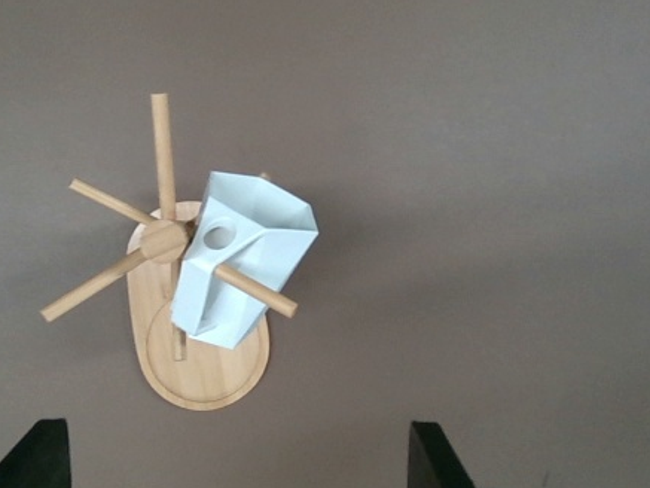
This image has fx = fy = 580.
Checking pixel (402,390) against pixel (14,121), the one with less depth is pixel (14,121).
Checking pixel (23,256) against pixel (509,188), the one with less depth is pixel (23,256).
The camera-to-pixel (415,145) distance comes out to sixty-four centimetres.
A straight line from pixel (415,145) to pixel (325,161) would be ten centimetres long.
